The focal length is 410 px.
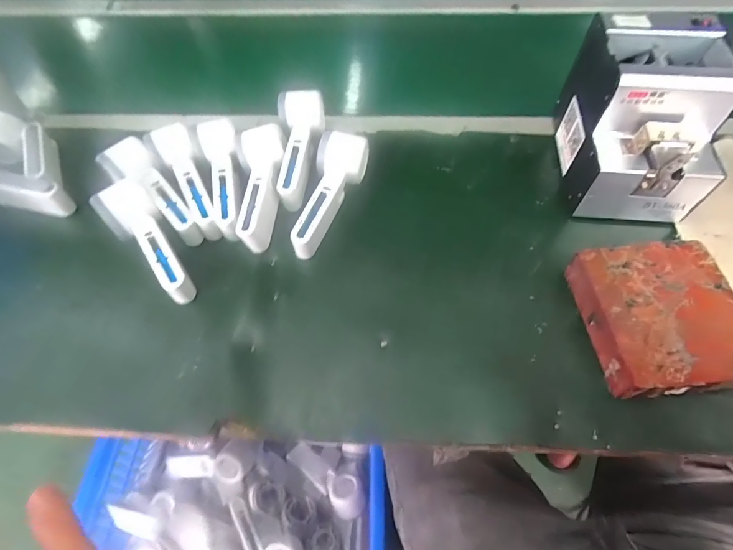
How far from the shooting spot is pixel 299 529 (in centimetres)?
67.7

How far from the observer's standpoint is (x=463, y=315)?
407 millimetres

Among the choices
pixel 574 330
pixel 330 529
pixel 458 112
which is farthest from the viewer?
pixel 458 112

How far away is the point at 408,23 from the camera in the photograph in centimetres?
78.5

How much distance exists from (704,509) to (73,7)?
4.043ft

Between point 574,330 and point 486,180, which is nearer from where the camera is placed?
point 574,330

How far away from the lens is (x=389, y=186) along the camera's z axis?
1.597 ft

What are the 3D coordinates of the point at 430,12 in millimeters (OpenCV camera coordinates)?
(117, -479, 749)

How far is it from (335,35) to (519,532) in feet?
2.862

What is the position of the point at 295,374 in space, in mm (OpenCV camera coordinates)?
(-68, 96, 395)

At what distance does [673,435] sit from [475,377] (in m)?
0.172

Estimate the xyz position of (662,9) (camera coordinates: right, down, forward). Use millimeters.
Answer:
(516, -462, 716)

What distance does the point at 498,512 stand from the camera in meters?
0.445

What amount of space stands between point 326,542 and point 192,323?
1.571 ft

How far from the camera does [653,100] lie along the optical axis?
404mm

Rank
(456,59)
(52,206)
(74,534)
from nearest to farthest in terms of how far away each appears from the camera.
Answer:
(74,534) < (52,206) < (456,59)

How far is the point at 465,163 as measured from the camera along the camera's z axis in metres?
0.526

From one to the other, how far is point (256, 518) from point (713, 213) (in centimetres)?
76.8

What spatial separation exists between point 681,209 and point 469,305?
0.267 metres

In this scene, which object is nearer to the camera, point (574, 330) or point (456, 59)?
point (574, 330)

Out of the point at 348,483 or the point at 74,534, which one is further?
the point at 348,483

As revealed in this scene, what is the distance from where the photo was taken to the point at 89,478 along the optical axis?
0.655 metres

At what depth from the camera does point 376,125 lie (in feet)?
1.868
